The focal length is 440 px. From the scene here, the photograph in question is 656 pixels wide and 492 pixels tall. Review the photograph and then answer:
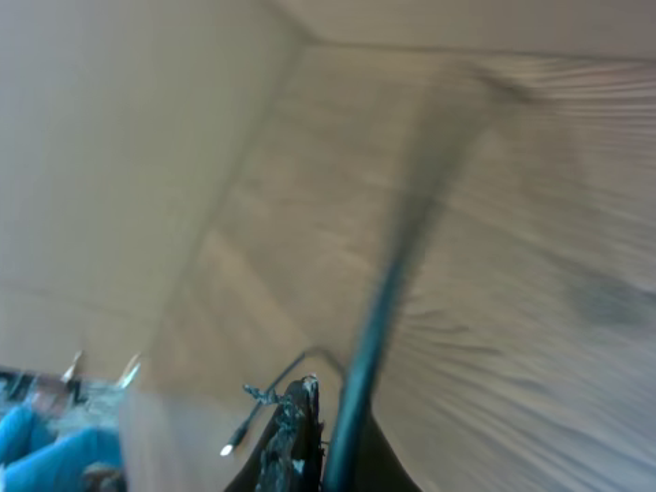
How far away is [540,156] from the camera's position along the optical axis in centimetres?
38.2

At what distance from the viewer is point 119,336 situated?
33.30 inches

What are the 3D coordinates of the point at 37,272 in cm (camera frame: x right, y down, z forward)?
(-48.1, 4.4, 73.6)

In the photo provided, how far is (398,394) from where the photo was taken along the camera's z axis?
1.335 feet

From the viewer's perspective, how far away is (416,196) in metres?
0.475

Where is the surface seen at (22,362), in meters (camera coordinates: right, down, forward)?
(-0.536, 0.205, 0.780)

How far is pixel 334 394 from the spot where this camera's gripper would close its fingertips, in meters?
0.389

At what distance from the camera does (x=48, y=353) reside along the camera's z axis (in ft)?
2.606

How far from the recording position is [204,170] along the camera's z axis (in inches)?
31.63

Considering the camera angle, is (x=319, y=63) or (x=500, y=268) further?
(x=319, y=63)

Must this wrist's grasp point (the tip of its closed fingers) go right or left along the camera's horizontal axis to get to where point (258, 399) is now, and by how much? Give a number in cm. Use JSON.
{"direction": "left", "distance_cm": 8.7}

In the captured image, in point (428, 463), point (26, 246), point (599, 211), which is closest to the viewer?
point (599, 211)

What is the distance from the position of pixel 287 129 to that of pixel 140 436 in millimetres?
580

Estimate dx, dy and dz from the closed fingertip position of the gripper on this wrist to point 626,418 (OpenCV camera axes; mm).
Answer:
(188, 75, 181)

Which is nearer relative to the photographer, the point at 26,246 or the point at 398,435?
the point at 398,435

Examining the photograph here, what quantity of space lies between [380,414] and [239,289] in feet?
1.108

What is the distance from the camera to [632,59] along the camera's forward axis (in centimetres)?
34.9

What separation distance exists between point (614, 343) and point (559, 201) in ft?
0.390

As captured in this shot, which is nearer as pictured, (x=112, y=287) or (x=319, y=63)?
(x=319, y=63)

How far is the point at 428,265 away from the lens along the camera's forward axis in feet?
1.414

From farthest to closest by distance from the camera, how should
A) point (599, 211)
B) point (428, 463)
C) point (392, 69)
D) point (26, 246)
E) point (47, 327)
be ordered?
point (47, 327), point (26, 246), point (392, 69), point (428, 463), point (599, 211)

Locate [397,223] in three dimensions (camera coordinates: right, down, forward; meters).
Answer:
(0.075, -0.025, 0.482)

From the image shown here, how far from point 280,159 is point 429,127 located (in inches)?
11.77

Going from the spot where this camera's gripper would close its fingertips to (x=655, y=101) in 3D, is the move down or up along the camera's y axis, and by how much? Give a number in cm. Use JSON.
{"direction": "up", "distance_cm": 14.3}

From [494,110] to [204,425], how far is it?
0.548m

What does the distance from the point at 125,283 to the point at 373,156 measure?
1.748ft

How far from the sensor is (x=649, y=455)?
261 mm
